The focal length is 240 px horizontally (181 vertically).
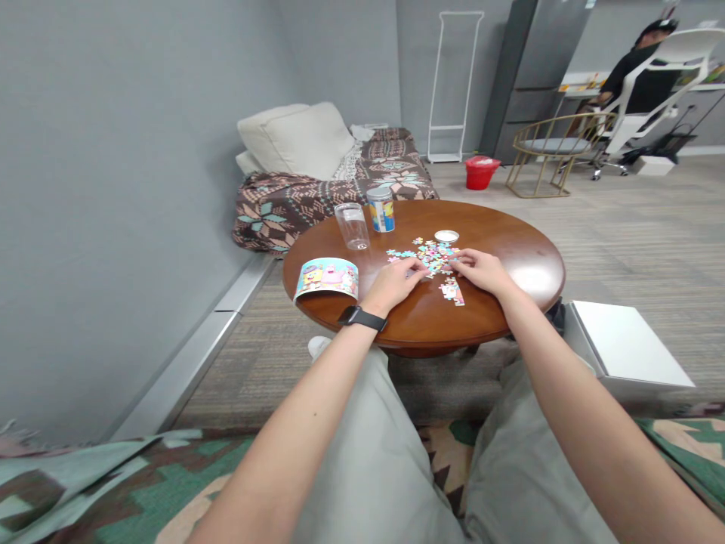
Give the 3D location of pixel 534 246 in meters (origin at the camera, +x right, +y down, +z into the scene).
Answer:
(0.376, -0.075, 0.461)

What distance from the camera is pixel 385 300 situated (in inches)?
13.50

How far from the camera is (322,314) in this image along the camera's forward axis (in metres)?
0.401

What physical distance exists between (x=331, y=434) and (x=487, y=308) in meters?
0.286

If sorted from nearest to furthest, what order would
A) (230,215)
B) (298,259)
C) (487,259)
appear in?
(487,259) → (298,259) → (230,215)

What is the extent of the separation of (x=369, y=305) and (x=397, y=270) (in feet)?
0.271

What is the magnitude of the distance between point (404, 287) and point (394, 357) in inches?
25.57

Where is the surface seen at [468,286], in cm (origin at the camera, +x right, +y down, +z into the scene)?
(18.6, 3.5, 38.7)

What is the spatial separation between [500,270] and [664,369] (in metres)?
0.800

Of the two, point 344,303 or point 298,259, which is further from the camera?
point 298,259

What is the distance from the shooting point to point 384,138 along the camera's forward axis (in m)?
2.432

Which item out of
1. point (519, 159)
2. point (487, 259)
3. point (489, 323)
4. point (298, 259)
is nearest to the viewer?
point (489, 323)

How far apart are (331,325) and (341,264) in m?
0.143

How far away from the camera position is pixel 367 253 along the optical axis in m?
0.575

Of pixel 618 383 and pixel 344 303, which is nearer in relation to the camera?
pixel 344 303

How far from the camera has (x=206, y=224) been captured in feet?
3.779

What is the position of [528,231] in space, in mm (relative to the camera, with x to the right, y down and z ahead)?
(398, -130, 508)

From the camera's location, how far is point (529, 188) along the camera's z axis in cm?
186.3

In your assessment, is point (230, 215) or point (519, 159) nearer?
point (230, 215)

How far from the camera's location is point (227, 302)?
120.3cm

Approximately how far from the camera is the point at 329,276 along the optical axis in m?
0.407

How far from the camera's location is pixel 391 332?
0.353 m

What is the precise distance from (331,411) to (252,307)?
1103 millimetres
